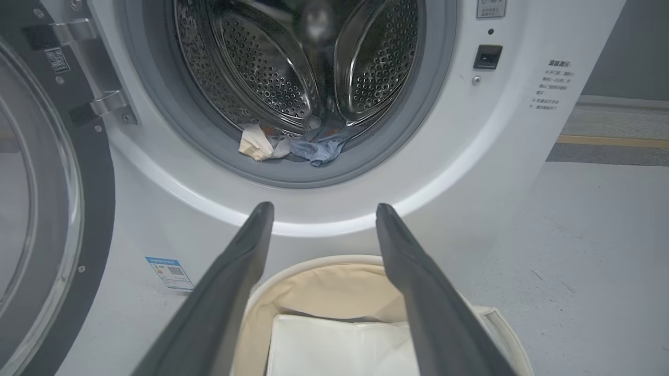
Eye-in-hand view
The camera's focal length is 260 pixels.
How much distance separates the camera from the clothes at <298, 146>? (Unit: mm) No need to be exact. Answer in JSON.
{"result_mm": 382}

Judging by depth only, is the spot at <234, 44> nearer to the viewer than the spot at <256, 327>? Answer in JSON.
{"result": false}

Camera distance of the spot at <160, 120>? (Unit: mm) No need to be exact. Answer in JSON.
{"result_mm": 304}

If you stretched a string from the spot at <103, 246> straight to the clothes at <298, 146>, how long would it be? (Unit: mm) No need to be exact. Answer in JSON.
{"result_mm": 266}

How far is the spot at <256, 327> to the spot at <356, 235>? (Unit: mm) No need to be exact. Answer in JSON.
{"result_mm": 182}

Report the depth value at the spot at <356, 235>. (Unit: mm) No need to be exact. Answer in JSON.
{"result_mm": 374}

